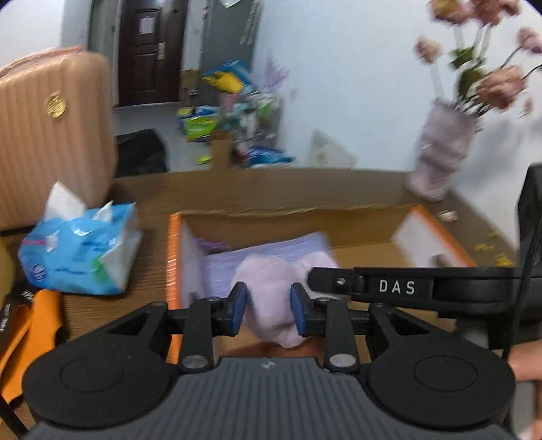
1. The fluffy lilac plush cloth at pixel 271,291 and point 129,124: distance? Measure in feet. Roughly is fine. Return JSON.
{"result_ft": 12}
2. If I drew a straight line from point 407,72 to point 300,154, how long would it be? Measure in feet. Roughly is fine. Return JSON.
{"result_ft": 3}
3. how far away is point 129,124 from the camera in this shot
Measure in feet. Roughly is fine. Return JSON.
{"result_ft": 9}
